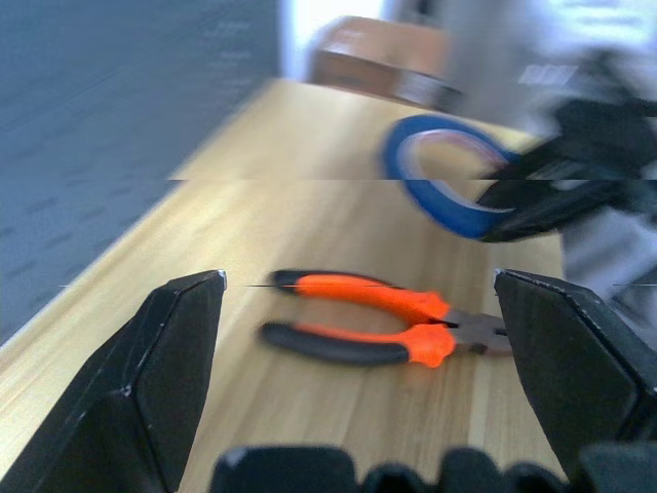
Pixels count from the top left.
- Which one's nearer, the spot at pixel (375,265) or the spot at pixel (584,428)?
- the spot at pixel (584,428)
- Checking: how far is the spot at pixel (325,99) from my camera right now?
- 17.6 in
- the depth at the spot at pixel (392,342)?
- 8.5 in
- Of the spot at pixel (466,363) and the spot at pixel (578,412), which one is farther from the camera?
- the spot at pixel (466,363)
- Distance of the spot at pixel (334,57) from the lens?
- 33.5 in
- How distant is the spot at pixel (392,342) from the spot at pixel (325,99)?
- 12.5 in
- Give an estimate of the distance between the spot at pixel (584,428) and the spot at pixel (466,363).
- 6.4 in
